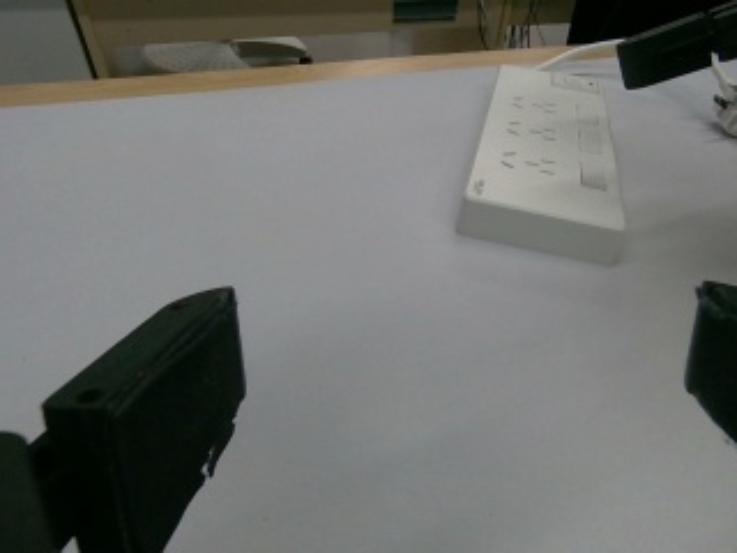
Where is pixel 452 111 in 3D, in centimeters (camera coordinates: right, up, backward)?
(6.8, 13.1, -39.5)

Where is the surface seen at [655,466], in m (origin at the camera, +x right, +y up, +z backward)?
(0.106, -0.071, -0.176)

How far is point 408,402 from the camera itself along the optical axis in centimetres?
19.5

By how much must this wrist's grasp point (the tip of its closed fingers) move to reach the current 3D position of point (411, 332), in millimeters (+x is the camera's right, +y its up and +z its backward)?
(0, -18, -110)

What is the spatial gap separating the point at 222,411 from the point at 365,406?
0.370 feet

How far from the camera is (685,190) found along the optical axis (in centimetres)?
32.1

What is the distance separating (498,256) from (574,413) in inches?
3.82

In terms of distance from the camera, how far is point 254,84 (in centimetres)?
46.3

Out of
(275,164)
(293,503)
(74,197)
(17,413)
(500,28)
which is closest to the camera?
(293,503)

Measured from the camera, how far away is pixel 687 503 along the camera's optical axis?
6.51 inches

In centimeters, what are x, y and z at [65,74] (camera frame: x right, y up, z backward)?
(-71.4, 47.8, -124.6)

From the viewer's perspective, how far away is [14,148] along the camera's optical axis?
32.2cm

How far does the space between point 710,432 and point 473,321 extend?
0.344 feet

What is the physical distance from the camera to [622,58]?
23.9 cm

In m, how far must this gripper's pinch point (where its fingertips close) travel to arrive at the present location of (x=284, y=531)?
0.098

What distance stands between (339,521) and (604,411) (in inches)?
4.39

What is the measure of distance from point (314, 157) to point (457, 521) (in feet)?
0.787

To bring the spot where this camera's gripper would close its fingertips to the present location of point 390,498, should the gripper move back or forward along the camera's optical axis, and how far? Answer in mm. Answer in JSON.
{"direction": "forward", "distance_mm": 55}

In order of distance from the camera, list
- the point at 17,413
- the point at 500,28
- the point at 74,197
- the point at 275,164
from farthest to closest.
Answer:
1. the point at 500,28
2. the point at 275,164
3. the point at 74,197
4. the point at 17,413

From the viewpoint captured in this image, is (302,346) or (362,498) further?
(302,346)

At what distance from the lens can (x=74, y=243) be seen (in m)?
0.260

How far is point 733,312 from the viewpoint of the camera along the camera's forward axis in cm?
7.4

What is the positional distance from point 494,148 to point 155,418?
272 millimetres

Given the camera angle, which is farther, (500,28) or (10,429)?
(500,28)

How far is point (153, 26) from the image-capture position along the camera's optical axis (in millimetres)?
1286

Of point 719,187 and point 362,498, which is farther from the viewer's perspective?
point 719,187

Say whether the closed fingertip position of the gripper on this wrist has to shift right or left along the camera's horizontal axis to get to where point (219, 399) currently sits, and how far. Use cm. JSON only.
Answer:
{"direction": "left", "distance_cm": 4.4}
